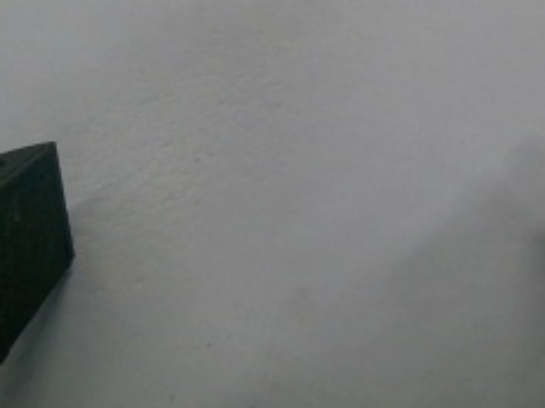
Distance between pixel (194, 324) and pixel (135, 81) please
[mm] -> approximately 54 mm
Does pixel (513, 369) fall at a range of less than 200 mm from the camera? -> yes
Could you estimate how far pixel (135, 81) is from the camera (mm)? -> approximately 111 mm
Estimate the distance from the camera to pixel (194, 324). [mm] -> approximately 93 mm
At what distance from the camera does pixel (194, 185) appear (mm)? -> approximately 102 mm
For this image, determine the depth of pixel (241, 324). [mm] -> approximately 93 mm
How far is pixel (536, 178) from me, looking through this camera (mm)? -> approximately 103 mm
